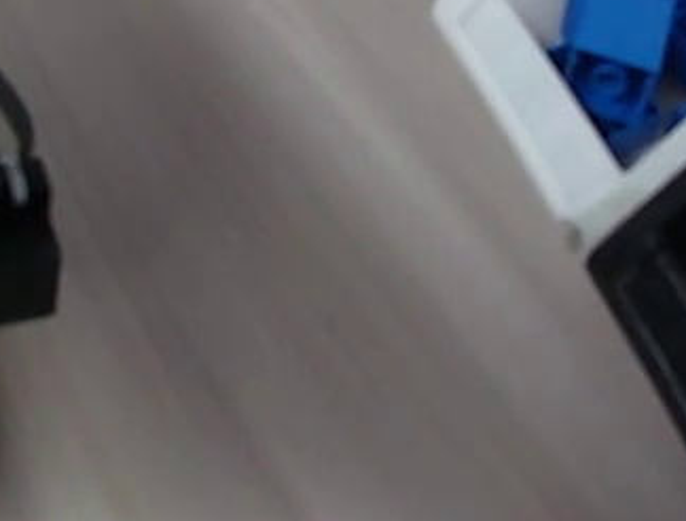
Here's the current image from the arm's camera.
Length of the straight line joining the spot at pixel [83, 261] and the spot at pixel [22, 20], in centimetres?
=> 13.8 centimetres
depth from camera for the spot at pixel [22, 20]
In centimetres, please.
=> 38.5 centimetres
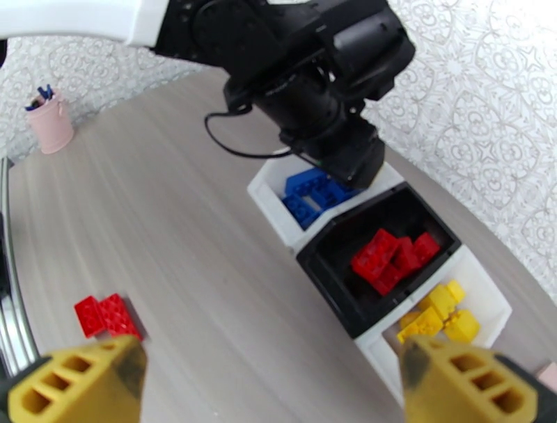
Length of the straight line joining the spot at pixel [300, 209] and the spot at pixel [42, 267], in centimetres?
=> 39.8 centimetres
depth from camera for the spot at pixel [249, 378]
In centimetres, please.
=> 27.5 centimetres
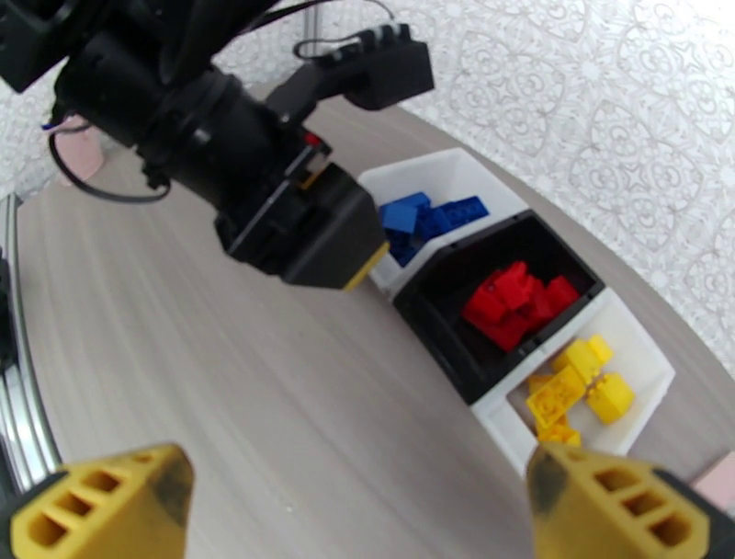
Length of the straight line joining the spot at pixel [77, 103] and the spot at pixel [376, 393], in centimetres?
=> 30.7 centimetres
depth from camera for the spot at pixel [376, 393]
In centimetres, please.
=> 32.8 centimetres
